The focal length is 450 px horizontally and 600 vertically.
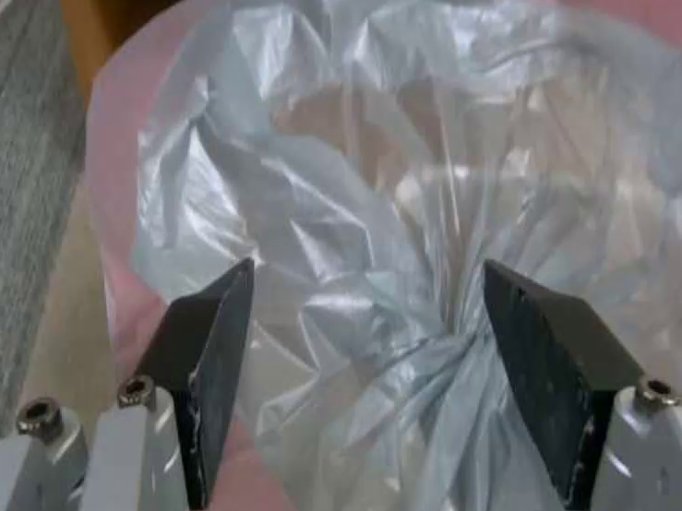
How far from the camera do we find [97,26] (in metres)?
0.402

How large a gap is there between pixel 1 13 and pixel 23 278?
0.297 m

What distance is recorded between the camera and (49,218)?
1.496 ft

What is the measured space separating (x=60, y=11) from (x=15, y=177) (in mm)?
209

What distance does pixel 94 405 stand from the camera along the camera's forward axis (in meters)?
0.391

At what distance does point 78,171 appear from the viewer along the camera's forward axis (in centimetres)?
48.5

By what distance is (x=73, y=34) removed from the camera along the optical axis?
0.376 m

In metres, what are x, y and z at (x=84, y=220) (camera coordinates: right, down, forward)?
(-0.267, -0.027, 0.463)

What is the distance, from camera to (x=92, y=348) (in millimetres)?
412

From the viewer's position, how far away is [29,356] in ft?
1.299

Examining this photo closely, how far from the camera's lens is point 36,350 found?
39.9 centimetres

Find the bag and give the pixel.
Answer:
(401,226)

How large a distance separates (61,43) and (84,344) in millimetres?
318

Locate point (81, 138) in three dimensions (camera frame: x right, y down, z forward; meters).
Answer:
(-0.293, -0.099, 0.505)

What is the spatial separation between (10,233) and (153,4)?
257mm
